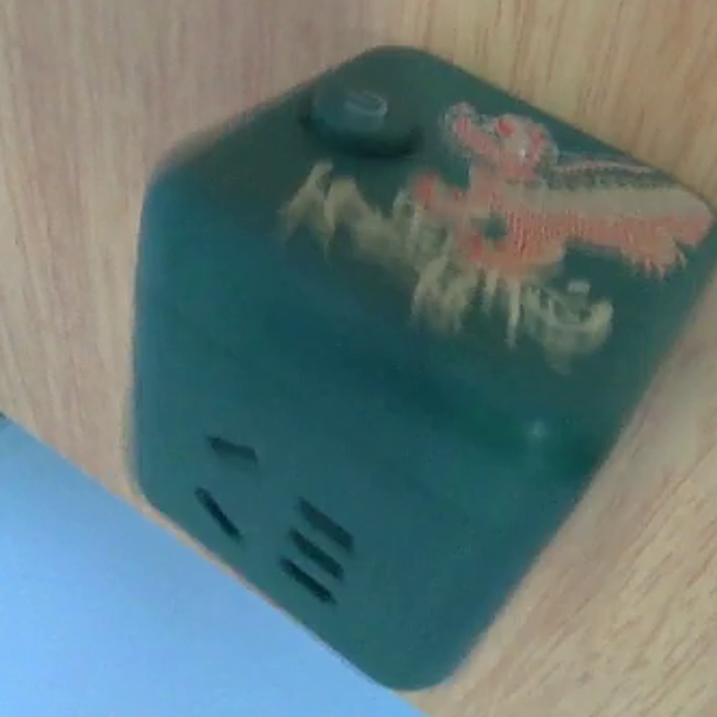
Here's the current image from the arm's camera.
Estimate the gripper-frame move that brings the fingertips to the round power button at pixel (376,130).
right: 0.1 in, up: 1.8 in, forward: 1.0 in
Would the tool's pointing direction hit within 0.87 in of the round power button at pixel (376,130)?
no
